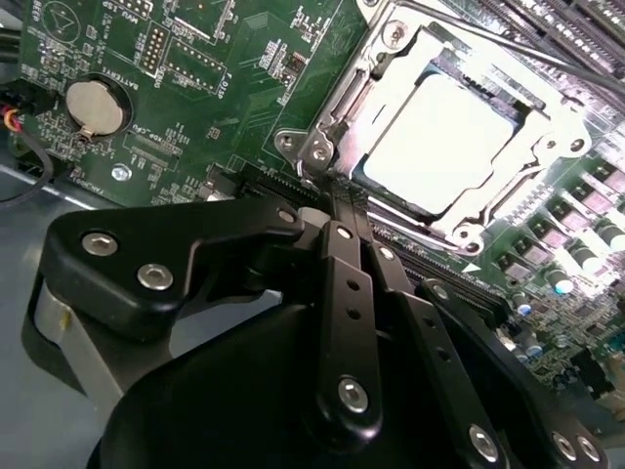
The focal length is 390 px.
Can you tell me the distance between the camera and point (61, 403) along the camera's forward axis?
236 mm

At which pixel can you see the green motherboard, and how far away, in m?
(196, 59), 0.133 m

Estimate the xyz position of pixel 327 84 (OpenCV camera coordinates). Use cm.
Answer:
(0.6, -5.2, 13.6)

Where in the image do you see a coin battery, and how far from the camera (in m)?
[96,106], 0.137 m

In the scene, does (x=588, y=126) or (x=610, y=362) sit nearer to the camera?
(x=588, y=126)

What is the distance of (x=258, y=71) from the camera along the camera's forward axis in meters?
0.135

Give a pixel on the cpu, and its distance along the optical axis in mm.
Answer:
(444, 137), 136 mm

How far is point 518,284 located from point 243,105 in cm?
14.9

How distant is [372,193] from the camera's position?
6.16 inches

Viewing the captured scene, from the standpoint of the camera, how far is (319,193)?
6.05 inches

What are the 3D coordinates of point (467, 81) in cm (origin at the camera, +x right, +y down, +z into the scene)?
(5.3, -5.1, 13.0)

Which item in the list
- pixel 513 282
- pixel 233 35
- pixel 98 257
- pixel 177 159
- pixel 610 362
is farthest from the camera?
pixel 610 362

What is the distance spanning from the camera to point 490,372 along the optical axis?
93 mm

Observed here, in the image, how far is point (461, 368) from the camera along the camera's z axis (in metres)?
0.080

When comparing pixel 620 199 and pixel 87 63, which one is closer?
pixel 87 63

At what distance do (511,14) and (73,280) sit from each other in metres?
0.139

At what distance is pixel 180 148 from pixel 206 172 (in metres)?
0.014

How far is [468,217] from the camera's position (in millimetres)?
159

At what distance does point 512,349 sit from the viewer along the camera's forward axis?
0.595 ft
